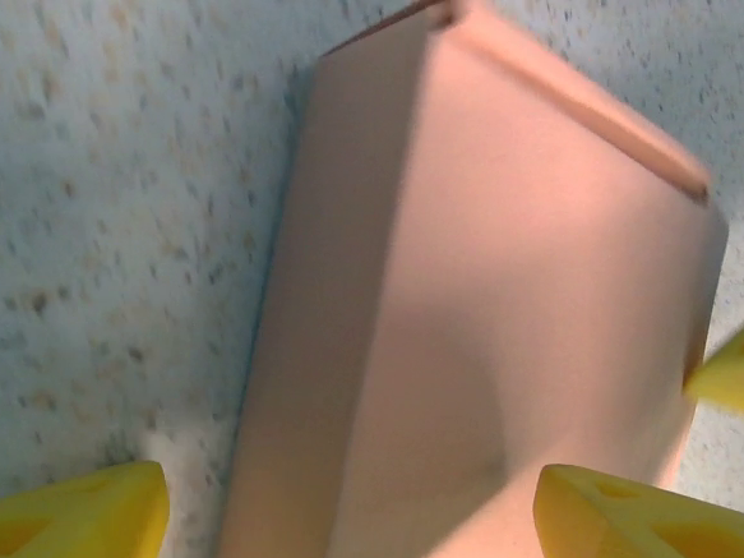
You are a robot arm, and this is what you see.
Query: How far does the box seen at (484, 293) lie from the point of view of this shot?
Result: about 8.5 cm
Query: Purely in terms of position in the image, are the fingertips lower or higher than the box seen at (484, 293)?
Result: lower
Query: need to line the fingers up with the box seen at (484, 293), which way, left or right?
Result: right
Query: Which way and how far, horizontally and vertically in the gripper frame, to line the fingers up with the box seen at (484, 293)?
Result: 2.3 cm to the right, 3.6 cm up
